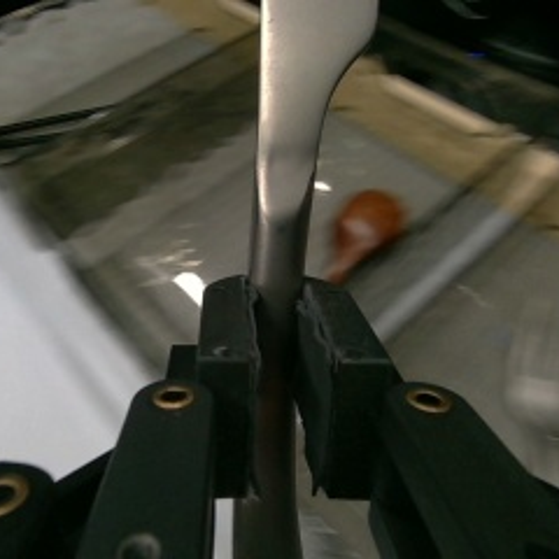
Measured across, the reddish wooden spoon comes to 3 cm.
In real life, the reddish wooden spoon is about 5 cm long.
